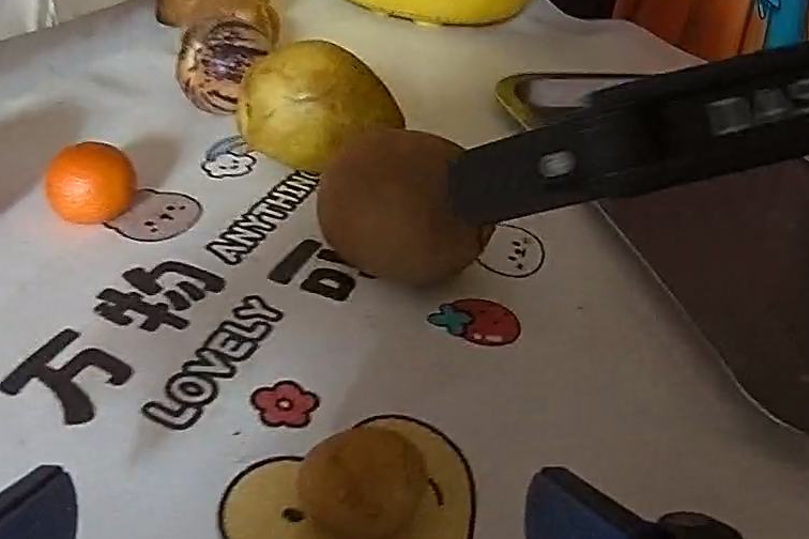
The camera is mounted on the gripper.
Edge to edge, how wide is the small brown round fruit at (x=366, y=477)?
a. 1.8 cm
b. 2.9 cm
Answer:
b
